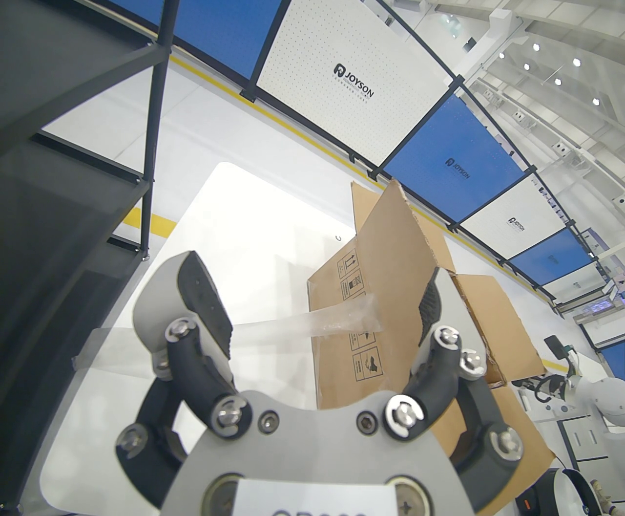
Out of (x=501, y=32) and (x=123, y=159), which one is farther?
(x=501, y=32)

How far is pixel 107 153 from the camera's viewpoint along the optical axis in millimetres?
1045

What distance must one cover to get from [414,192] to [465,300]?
2581mm

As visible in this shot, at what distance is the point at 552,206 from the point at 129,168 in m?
4.120

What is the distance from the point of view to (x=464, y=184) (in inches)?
104.54

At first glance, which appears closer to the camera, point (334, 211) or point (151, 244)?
point (151, 244)

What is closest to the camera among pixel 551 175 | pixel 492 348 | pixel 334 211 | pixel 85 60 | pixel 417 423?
pixel 417 423

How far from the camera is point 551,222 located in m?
2.941

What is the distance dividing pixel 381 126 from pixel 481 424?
8.498 ft

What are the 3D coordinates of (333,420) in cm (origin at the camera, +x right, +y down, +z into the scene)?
(0.4, 4.2, 6.0)

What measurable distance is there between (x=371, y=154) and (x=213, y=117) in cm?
153.9

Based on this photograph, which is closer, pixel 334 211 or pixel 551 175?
pixel 334 211

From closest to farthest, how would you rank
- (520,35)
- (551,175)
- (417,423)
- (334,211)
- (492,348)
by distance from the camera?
(417,423), (492,348), (334,211), (520,35), (551,175)

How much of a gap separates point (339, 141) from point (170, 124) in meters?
1.530

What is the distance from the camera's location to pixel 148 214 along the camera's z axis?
2.324ft

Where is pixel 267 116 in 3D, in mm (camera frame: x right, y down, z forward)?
(-443, -1266, 2034)

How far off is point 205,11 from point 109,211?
6.717ft

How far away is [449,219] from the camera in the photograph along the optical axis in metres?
3.045

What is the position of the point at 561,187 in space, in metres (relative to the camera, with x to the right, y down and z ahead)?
(4.020, -1.171, 3.545)

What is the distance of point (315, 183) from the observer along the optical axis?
189.0cm

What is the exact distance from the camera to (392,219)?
0.922ft

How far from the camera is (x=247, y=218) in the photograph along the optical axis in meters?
0.485

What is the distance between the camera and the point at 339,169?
7.316 ft
